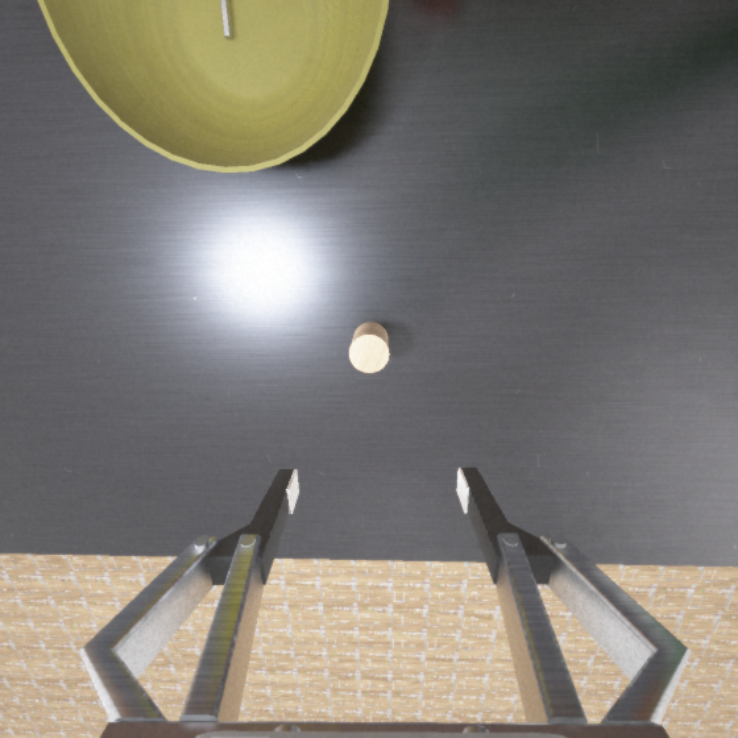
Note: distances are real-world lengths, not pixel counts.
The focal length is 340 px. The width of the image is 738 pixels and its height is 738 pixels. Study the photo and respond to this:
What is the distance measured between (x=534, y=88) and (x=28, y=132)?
0.357 metres

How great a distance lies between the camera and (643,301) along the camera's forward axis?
272mm

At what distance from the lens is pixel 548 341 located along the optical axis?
0.938 feet

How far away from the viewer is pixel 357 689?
181.5 cm

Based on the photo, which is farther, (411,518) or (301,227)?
(411,518)

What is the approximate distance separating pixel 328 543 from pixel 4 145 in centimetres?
43.6

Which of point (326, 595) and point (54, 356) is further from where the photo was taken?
point (326, 595)

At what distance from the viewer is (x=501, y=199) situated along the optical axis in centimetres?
25.0

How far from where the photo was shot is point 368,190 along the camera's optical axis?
251 millimetres

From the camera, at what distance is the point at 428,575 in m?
1.509

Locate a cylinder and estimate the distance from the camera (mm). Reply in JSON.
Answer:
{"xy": [369, 348], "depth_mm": 249}

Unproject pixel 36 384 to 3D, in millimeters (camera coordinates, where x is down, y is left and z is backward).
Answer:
(14, 309, -316)

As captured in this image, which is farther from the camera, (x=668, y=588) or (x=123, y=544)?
(x=668, y=588)

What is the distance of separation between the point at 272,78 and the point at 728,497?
0.535m

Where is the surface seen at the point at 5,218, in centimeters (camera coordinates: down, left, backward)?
(-11.8, 28.4, -26.6)

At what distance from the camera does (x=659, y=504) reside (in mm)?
339

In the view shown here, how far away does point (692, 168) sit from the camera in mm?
239

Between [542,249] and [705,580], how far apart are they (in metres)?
2.046
